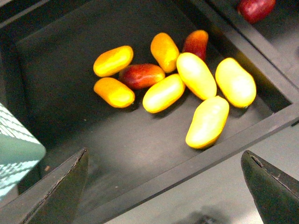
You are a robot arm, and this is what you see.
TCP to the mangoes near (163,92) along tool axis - 12 in
